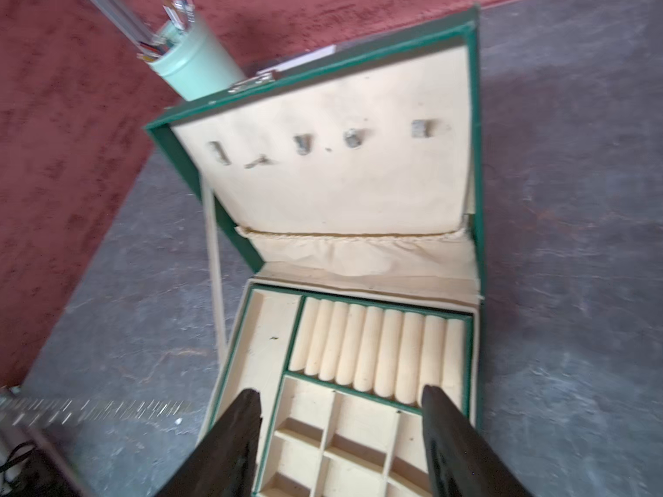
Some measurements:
**How much more distant from the viewpoint is the point at (x=30, y=95) than the point at (x=486, y=417)?
A: 30.1 cm
B: 48.1 cm**
A

**How much more distant from the viewpoint is the point at (x=81, y=131) than the point at (x=331, y=107)?
A: 29.5 cm
B: 43.3 cm**
B

**How much more distant from the viewpoint is the point at (x=25, y=19) than the point at (x=511, y=207)?
A: 33.6 cm
B: 23.5 cm
C: 16.4 cm**
B

**What distance is the point at (x=166, y=447) from the camera at?
A: 61.0 cm
B: 35.9 cm
C: 103.7 cm**
B

**Now find how far the point at (x=30, y=95) is from the point at (x=25, y=19).
A: 26.0 cm
B: 12.2 cm
C: 55.5 cm
D: 118.4 cm**
B

**What's the spatial distance between the point at (x=331, y=107) and the point at (x=511, y=207)?
A: 21.3 cm
B: 11.4 cm**
A

